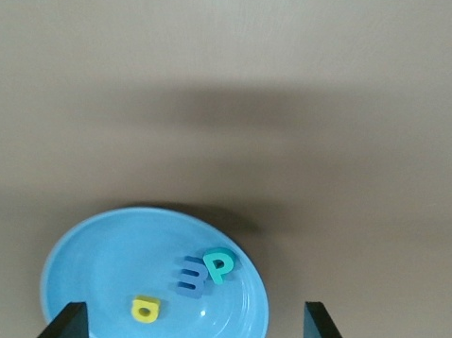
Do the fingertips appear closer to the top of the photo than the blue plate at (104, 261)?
No.

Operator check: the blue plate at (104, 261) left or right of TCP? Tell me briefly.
Pretty sure it's left.

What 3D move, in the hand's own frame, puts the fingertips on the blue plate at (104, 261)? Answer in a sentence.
It's 3.7 inches to the left, 1.2 inches down and 6.2 inches forward in the gripper's frame.

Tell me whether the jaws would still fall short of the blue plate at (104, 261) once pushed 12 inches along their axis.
No.

